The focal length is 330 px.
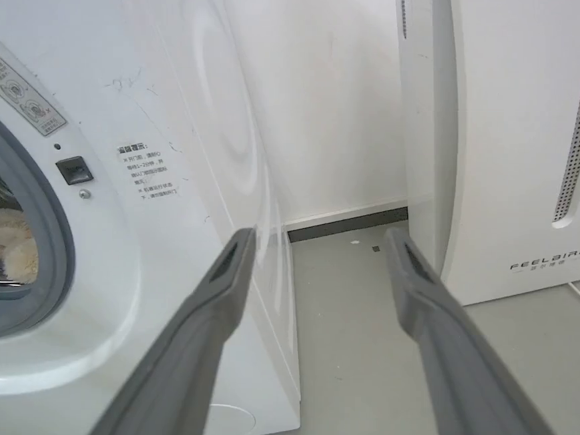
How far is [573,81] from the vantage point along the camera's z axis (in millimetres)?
374

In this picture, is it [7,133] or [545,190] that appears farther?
[545,190]

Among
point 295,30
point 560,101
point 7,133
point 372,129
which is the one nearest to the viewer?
point 7,133

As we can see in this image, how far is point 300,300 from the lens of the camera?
0.77m

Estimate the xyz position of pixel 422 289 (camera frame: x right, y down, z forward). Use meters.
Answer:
(0.035, 0.019, 0.083)

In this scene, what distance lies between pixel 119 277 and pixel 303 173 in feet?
1.87

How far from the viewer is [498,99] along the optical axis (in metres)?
0.39

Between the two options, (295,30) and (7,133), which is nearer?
(7,133)

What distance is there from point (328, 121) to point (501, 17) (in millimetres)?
456

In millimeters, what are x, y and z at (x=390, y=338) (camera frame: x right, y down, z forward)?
(195, 235, 620)

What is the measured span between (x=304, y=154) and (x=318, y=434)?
0.59 m

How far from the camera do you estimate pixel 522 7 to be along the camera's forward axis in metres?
0.34

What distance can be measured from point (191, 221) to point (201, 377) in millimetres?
239

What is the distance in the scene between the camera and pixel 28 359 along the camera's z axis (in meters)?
0.42

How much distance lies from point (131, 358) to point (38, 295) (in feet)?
0.39

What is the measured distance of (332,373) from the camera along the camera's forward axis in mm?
590

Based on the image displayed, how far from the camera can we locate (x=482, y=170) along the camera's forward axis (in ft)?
1.45

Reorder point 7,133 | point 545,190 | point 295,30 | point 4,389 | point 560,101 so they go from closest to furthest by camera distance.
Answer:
point 7,133, point 560,101, point 4,389, point 545,190, point 295,30

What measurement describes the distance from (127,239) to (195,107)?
14.3 cm

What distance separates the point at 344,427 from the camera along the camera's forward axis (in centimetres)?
50.7

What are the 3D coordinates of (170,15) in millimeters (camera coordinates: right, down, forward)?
(-104, -177, 292)

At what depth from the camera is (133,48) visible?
224 mm

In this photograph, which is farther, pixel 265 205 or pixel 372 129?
pixel 372 129
